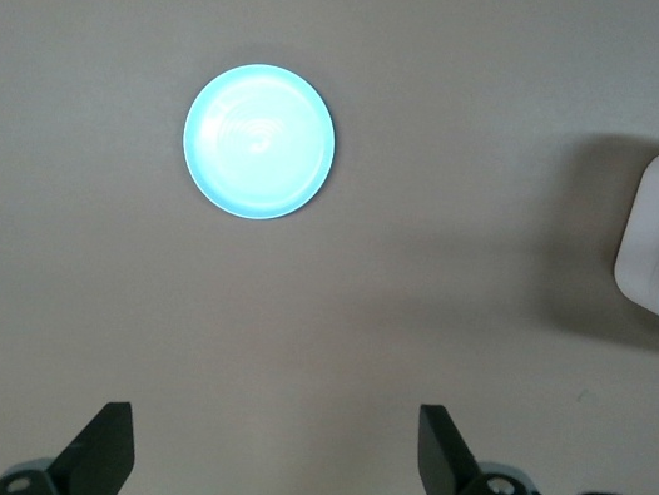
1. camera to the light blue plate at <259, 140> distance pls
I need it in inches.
It's 23.4 in away.
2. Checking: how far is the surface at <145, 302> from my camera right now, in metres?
0.638 m from the camera.
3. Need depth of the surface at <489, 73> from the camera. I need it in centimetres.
Estimated at 59.4 cm.
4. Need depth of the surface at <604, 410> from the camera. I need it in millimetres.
Roughly 666 mm.
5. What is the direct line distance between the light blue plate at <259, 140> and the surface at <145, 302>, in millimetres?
Somewhere around 263 mm.
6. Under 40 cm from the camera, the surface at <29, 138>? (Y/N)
N
